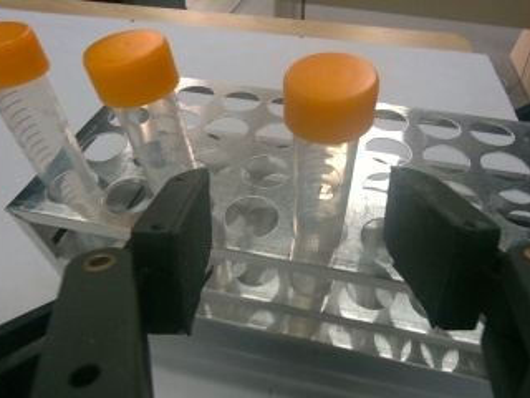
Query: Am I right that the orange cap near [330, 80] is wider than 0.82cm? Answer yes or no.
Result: Yes
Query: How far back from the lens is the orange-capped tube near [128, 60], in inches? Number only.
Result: 3.2
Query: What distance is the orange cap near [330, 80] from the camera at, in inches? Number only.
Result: 3.0
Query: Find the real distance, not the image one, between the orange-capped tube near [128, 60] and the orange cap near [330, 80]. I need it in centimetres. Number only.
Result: 4.6
